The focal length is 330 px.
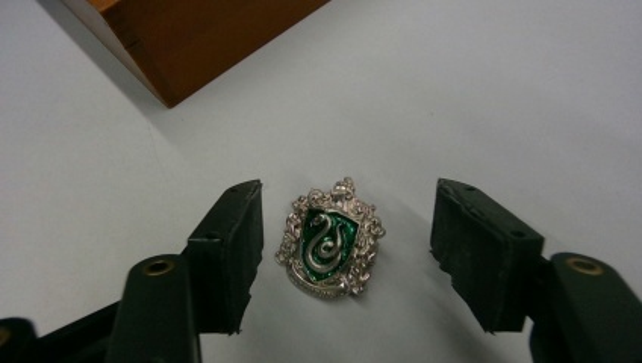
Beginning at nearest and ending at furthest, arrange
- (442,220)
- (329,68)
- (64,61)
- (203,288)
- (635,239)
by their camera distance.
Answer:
(203,288), (442,220), (635,239), (329,68), (64,61)

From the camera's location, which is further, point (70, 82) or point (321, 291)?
point (70, 82)

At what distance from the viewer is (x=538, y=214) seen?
0.12 metres

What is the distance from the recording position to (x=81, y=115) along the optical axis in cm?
15.9

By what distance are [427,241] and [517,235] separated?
0.05 metres

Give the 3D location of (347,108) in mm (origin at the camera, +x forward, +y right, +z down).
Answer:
(147, 12, -33)

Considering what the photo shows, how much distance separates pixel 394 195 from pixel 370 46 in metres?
0.08

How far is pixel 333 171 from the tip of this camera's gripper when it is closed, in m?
0.02

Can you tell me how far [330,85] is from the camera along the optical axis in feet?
0.51

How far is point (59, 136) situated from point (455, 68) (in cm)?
18.8

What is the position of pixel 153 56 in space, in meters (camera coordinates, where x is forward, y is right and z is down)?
(0.133, -0.068, -0.051)

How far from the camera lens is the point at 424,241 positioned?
11.5cm

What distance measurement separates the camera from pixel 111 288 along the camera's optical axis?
11.6 centimetres

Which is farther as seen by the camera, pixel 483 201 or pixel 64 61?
pixel 64 61

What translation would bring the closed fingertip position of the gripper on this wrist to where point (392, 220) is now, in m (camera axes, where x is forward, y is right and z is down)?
(0.007, 0.018, 0.008)

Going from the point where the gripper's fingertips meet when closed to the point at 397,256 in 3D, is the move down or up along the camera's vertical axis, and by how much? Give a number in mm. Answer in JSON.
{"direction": "down", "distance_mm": 19}

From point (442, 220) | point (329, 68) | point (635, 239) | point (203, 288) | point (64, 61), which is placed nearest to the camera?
point (203, 288)

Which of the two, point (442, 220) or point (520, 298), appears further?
point (442, 220)

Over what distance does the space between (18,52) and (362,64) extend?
0.20 metres

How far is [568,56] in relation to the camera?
0.15 metres

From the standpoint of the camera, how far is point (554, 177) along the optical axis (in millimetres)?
122

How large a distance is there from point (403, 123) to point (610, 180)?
78 millimetres

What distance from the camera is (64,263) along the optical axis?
122 mm

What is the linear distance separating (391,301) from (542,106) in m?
0.10

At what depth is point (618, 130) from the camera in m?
0.13

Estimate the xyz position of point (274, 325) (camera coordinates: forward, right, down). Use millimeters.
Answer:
(106, -15, 47)

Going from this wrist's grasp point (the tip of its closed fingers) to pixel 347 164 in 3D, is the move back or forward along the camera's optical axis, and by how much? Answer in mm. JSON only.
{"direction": "forward", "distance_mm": 20}
